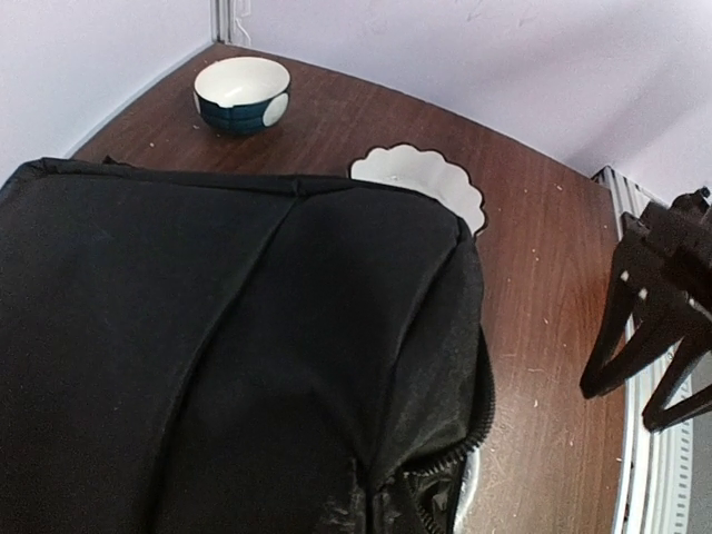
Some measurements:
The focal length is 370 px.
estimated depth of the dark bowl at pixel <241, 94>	37.1 cm
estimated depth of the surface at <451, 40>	47.9 cm
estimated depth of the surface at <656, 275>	12.4 cm
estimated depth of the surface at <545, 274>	38.5 cm
